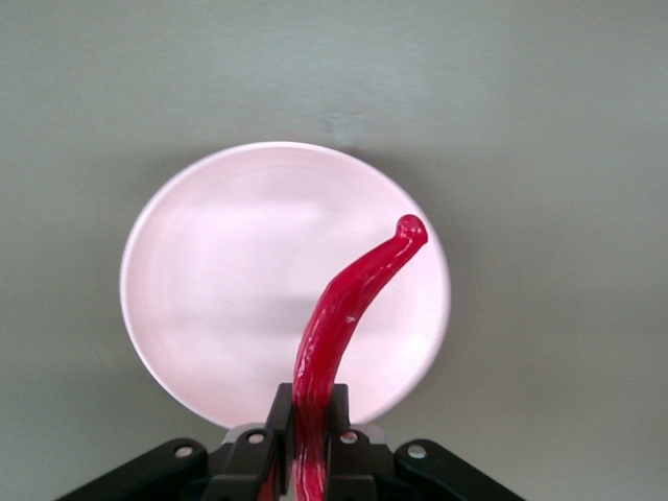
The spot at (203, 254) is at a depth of 25.9 cm.
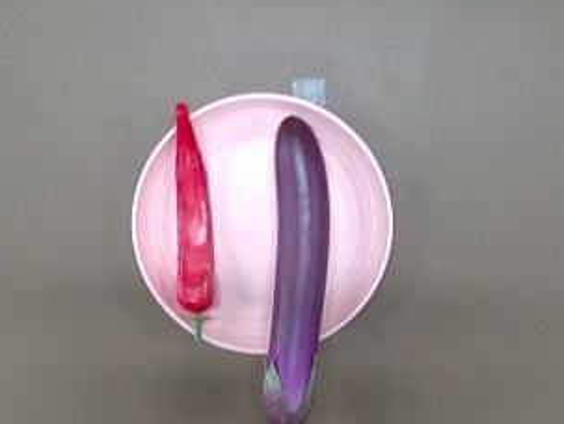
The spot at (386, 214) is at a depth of 54.6 cm.
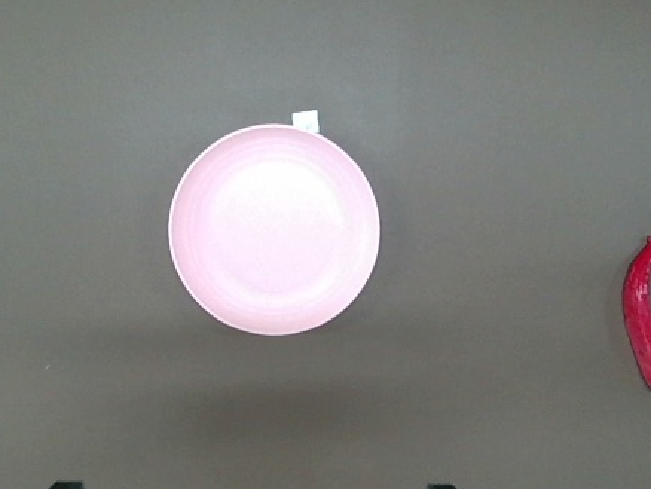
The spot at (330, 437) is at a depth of 58.6 cm.
